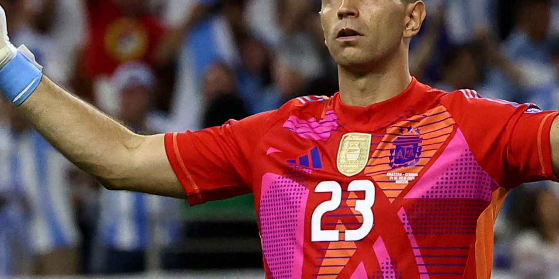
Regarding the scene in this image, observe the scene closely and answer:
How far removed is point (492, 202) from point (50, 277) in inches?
388

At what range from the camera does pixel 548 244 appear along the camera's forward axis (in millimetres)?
17101

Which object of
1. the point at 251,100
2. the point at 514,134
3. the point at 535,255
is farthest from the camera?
the point at 251,100

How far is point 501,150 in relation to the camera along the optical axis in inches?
339

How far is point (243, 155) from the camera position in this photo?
31.2ft

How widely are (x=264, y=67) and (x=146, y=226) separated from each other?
2846 mm

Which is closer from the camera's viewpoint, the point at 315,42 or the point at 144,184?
the point at 144,184

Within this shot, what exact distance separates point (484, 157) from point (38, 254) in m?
10.0

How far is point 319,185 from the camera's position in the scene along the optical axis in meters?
8.91

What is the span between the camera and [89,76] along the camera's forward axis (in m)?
19.6

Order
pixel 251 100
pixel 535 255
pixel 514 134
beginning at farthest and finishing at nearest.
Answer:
pixel 251 100 → pixel 535 255 → pixel 514 134

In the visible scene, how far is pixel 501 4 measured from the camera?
71.3ft

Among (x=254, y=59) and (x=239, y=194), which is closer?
(x=239, y=194)

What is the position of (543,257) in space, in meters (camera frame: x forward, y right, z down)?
(16.41, 1.62, 0.73)

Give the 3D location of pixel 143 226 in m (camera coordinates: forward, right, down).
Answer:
(17.90, -0.91, 0.58)

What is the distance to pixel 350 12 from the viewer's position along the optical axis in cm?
917

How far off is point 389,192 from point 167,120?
11.4m

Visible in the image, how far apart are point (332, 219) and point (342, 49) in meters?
0.71

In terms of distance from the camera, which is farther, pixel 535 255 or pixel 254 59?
pixel 254 59

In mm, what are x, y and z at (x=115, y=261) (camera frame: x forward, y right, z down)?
(18060, -1106, 821)

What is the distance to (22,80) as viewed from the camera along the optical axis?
9071 mm

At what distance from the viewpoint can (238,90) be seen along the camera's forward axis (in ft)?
65.4

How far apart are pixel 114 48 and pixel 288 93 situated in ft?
6.21
